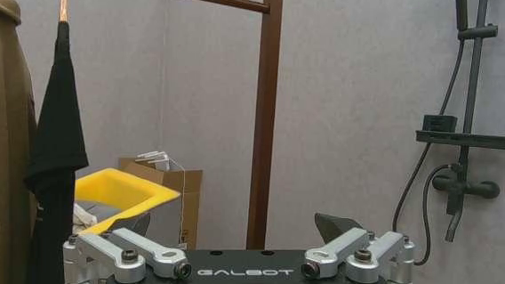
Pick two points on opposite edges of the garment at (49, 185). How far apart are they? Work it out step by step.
Actual span ≈ 7.0 cm
Opposite edges: (25, 183), (74, 188)
Apparent span = √((74 − 25)² + (188 − 183)²) = 49 px
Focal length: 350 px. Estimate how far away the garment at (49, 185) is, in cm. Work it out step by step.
Distance = focal length × actual span / apparent span = 350 × 7.0 / 49 = 50.0 cm
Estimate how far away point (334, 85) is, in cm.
160.7
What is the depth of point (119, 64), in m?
2.431
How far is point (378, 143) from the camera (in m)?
1.453
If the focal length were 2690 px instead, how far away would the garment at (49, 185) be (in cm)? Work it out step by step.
Distance = focal length × actual span / apparent span = 2690 × 7.0 / 49 = 384.3 cm
